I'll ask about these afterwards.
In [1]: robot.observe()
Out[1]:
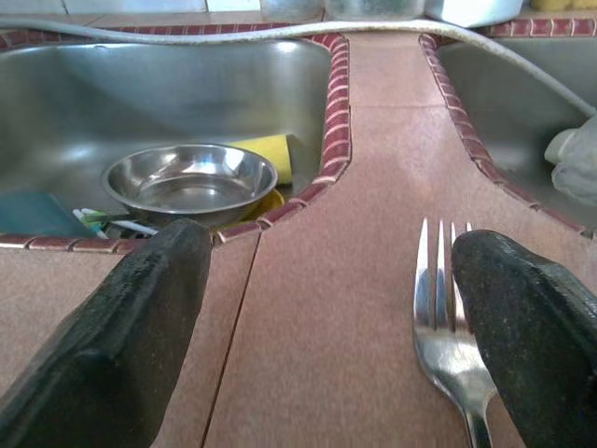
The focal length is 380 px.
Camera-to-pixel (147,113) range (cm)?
47.1 cm.
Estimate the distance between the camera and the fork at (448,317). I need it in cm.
11.9 cm.
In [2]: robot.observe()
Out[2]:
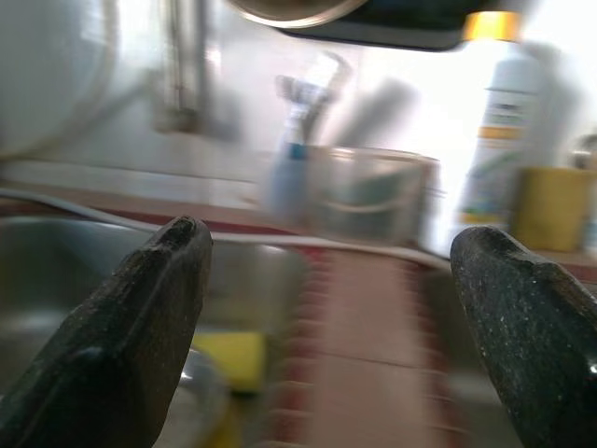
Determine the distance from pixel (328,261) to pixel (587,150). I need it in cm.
31.2 cm.
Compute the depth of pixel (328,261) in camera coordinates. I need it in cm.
35.9 cm.
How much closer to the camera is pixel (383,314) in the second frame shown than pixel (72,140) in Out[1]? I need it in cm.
21.1 cm.
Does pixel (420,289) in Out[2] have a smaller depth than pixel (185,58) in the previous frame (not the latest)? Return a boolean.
True
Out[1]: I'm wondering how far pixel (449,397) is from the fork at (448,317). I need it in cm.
2.5 cm.
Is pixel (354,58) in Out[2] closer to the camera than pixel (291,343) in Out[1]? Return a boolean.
False
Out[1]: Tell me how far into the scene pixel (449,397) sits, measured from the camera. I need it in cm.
10.3 cm.
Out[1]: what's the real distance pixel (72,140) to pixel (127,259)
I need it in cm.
49.5 cm.
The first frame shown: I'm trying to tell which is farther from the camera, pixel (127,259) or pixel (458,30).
Pixel (458,30).
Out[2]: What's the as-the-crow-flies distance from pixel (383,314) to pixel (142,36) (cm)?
42.7 cm.
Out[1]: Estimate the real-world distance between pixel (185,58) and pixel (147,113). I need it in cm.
9.3 cm.
